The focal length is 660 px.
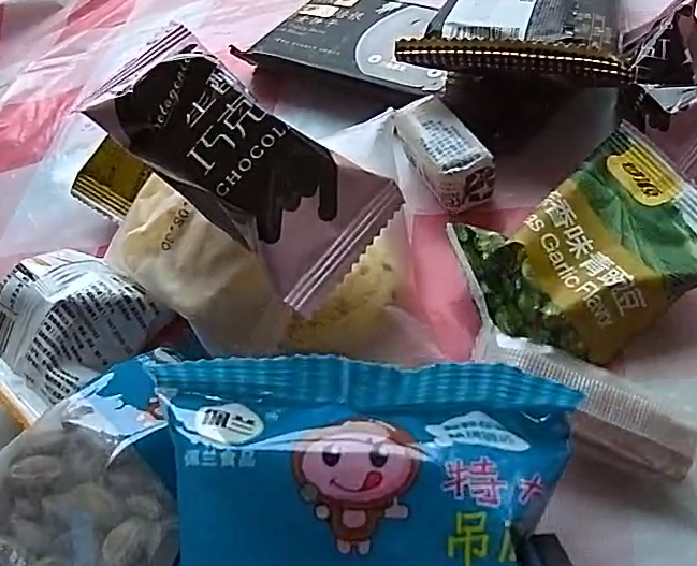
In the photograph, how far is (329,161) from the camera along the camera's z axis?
146 millimetres

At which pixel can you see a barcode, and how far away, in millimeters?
[8, 323], 176 millimeters

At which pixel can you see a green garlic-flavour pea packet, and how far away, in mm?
[611,256], 151 mm

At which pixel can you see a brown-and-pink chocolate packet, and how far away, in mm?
(246, 156), 142 mm

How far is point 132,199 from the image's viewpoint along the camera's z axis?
219 mm

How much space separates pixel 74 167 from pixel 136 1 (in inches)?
5.59

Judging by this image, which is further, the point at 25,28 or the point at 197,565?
the point at 25,28

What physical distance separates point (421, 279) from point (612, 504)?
0.253 feet

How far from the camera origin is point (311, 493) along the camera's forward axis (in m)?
0.10

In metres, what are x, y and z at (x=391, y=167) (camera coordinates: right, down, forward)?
(0.012, -0.033, 0.185)

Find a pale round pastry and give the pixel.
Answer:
(192, 256)

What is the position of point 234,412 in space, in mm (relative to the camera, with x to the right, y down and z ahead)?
(-20, 23, 114)

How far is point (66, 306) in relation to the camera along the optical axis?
6.80 inches

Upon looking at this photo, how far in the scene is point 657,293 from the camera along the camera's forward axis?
145 mm

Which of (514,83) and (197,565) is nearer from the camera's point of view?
(197,565)

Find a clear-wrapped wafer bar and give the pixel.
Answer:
[641,425]

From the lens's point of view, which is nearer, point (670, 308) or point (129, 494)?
point (129, 494)

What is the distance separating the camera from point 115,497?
13.2 centimetres

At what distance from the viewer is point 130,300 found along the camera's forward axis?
18.0 centimetres

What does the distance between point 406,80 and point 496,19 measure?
38 mm

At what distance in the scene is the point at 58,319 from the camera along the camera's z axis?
17.1cm

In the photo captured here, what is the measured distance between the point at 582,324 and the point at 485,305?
23 mm
